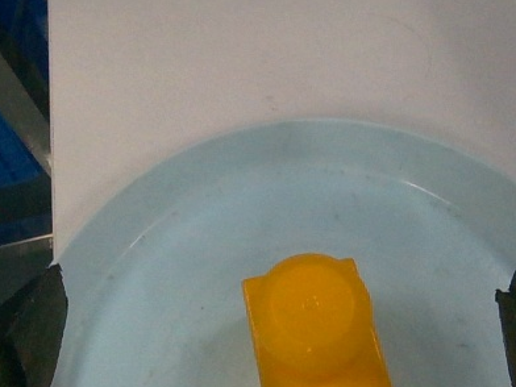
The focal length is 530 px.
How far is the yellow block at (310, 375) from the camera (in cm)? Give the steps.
Real span ≈ 2.8 cm
Endpoints: (261, 384), (383, 362)
Span in pixels = √((383 − 261)² + (384 − 362)²) = 124 px
Depth = focal length × real span ÷ span in pixels = 530 × 2.8 ÷ 124 = 12.0 cm
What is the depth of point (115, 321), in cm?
17.7
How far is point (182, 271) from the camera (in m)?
0.184
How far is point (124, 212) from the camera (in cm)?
18.5
